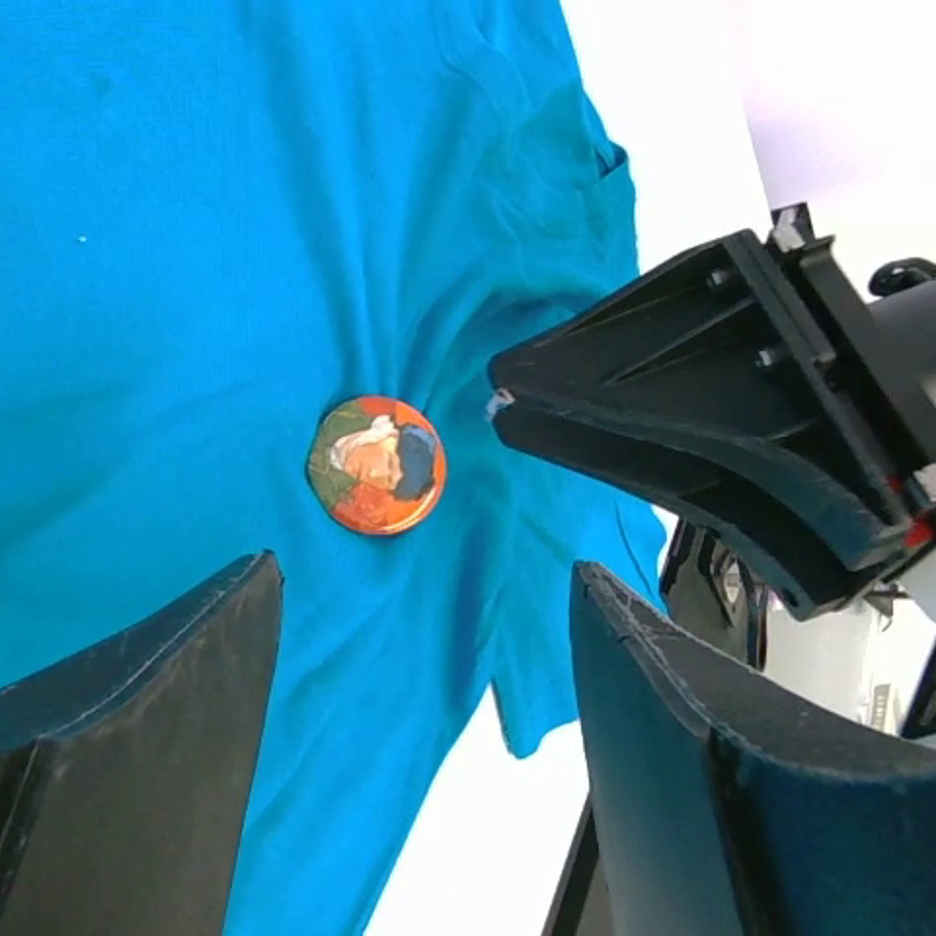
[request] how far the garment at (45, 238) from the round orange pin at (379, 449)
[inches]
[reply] 4 inches
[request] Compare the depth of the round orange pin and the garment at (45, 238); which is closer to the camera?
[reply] the garment
